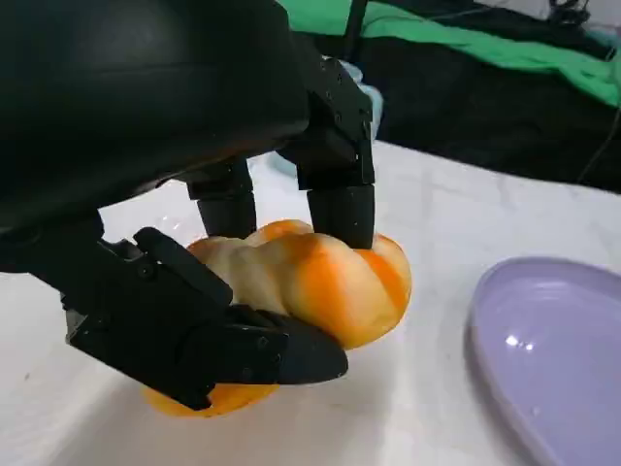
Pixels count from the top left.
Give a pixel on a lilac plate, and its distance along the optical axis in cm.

(563, 350), 23.8 centimeters

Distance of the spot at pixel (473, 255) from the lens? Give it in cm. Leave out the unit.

31.9

